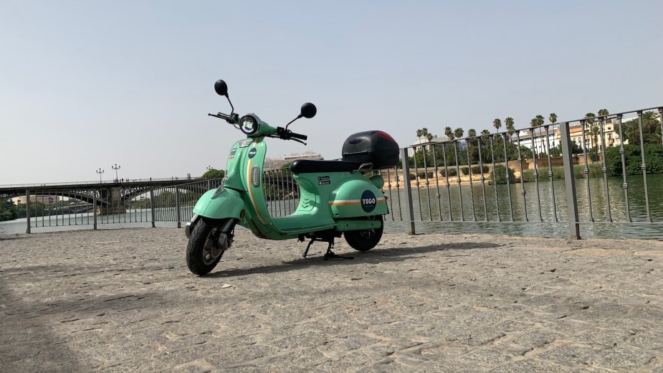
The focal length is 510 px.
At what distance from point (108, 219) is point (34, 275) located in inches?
440

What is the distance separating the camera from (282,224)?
484 centimetres

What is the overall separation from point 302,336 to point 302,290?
3.70ft

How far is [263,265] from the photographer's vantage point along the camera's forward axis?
504 centimetres

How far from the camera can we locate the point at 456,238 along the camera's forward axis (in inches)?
256

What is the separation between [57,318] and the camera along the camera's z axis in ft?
10.1

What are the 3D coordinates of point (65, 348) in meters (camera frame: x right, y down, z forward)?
(-1.23, 0.75, 2.38)

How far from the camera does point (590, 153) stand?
238 inches

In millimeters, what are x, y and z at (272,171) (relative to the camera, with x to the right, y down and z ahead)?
(-1062, -275, 9180)

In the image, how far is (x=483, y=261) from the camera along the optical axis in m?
4.39

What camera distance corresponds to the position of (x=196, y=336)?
97.1 inches

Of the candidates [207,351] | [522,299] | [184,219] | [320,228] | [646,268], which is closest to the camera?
[207,351]

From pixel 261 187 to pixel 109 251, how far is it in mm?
3878

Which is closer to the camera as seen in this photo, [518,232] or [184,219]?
[518,232]

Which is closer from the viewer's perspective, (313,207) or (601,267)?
(601,267)

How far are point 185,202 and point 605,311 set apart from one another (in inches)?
433

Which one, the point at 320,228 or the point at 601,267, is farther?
the point at 320,228

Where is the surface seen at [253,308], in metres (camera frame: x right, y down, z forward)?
(-0.46, 0.72, 3.02)

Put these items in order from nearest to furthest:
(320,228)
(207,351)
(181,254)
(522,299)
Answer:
(207,351) < (522,299) < (320,228) < (181,254)

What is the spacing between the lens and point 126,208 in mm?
15297

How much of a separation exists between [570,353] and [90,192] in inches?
617

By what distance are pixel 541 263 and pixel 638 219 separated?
7.22 ft

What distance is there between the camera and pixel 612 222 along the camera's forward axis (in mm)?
5375
